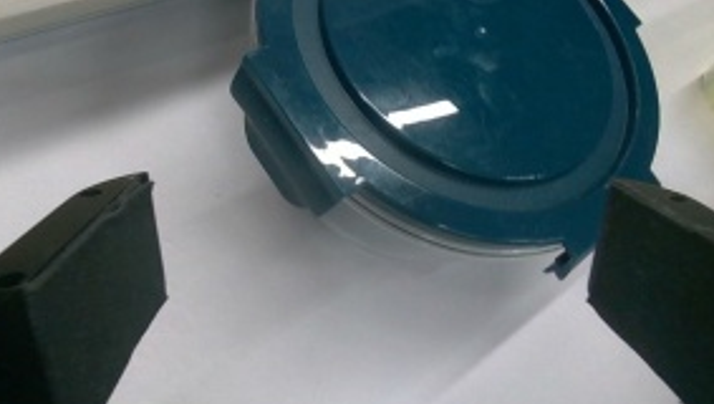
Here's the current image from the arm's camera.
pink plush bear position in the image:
Can't see any pink plush bear.
